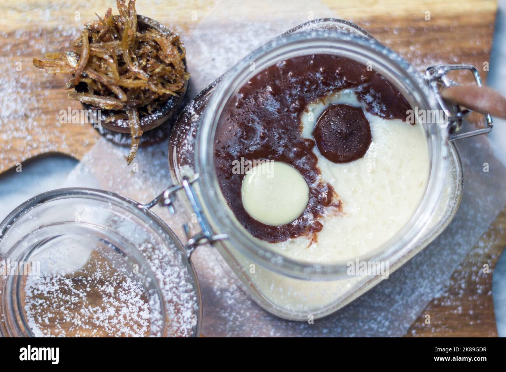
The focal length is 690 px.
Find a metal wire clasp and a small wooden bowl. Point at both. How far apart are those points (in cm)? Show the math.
Metal wire clasp: pixel (195, 208), depth ~ 27.8 cm
Small wooden bowl: pixel (148, 122), depth ~ 30.3 cm
Gap in the image plane ~ 4.4 cm
Depth gap = 30.3 - 27.8 = 2.5 cm
Straight-line distance = sqrt(gap in the image plane**2 + depth gap**2) = sqrt(4.4**2 + 2.5**2) = 5.1 cm
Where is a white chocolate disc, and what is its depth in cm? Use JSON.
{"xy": [274, 193], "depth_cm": 27.2}
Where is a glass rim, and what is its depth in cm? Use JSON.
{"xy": [268, 60], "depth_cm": 27.0}
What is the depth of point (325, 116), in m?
0.270
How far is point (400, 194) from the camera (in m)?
0.272
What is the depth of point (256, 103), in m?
0.270
